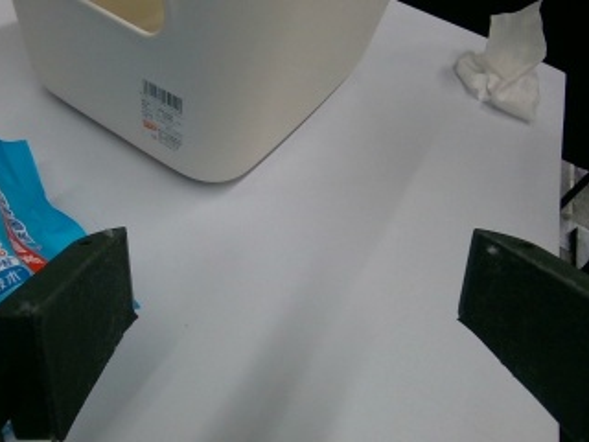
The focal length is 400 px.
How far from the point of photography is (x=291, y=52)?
0.640ft

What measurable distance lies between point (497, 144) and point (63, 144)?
0.347 m

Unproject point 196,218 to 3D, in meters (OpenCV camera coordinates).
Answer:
(-0.057, -0.002, 0.228)

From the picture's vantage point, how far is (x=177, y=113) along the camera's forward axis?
0.197 metres

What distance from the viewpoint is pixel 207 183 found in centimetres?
24.7

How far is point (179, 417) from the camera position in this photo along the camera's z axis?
0.162 metres

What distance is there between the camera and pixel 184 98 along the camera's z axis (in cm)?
18.9

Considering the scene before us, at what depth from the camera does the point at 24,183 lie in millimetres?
172

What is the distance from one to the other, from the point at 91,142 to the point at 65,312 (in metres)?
0.209

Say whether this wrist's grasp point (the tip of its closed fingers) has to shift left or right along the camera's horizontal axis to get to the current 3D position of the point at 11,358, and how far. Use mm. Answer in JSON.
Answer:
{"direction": "left", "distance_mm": 42}

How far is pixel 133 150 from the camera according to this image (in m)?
0.247

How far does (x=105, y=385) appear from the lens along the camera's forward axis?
0.529 feet

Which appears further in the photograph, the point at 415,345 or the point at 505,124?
the point at 505,124

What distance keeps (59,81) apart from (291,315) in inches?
7.73

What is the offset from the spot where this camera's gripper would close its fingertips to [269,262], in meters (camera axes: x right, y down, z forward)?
(-0.014, 0.016, 0.109)

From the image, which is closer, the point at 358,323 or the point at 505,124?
the point at 358,323

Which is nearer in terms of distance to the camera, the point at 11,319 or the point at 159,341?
the point at 11,319

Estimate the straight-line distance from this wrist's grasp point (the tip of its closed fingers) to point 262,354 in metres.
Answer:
0.096

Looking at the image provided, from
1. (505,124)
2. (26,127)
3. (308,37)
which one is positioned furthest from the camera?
(505,124)

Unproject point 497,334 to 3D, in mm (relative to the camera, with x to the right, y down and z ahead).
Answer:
(45, 25, 93)

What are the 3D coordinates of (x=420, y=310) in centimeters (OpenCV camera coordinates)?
(7.0, 5.0, 23.1)

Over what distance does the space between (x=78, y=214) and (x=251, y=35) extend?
0.130 meters

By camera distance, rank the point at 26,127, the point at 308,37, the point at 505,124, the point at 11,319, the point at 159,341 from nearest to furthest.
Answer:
1. the point at 11,319
2. the point at 159,341
3. the point at 308,37
4. the point at 26,127
5. the point at 505,124

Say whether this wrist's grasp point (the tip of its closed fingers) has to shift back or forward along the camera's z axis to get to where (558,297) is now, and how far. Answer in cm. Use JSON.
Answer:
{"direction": "back", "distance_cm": 3.7}

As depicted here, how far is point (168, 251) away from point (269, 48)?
0.113 m

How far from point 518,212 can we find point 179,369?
10.53 inches

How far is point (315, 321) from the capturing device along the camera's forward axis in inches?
8.21
